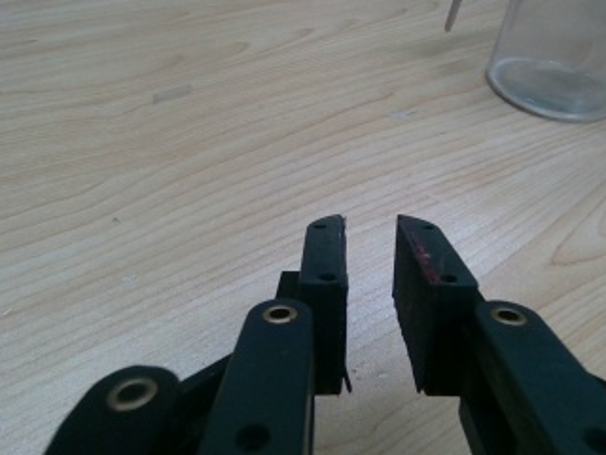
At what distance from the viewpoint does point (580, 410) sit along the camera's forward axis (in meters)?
0.048

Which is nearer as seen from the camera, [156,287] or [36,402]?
[36,402]

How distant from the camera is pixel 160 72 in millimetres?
244

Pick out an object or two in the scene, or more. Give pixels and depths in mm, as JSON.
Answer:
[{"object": "cup", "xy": [582, 57], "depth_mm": 191}]

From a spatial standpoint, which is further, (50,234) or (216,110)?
(216,110)

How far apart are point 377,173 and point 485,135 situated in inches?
2.68

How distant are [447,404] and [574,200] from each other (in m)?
0.117

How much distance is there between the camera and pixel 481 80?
0.803 feet

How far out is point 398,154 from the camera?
7.73 inches

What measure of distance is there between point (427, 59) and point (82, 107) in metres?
0.204

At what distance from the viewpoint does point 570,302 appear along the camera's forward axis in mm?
142

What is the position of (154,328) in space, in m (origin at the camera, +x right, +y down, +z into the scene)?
(-0.048, 0.033, 0.137)

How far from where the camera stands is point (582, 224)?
0.167m

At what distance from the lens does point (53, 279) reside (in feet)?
0.491

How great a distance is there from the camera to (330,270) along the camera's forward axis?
0.258 ft

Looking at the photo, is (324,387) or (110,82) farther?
(110,82)

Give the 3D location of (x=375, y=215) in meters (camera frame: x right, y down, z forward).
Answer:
(0.031, -0.005, 0.170)

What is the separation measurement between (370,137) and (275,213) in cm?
6.9
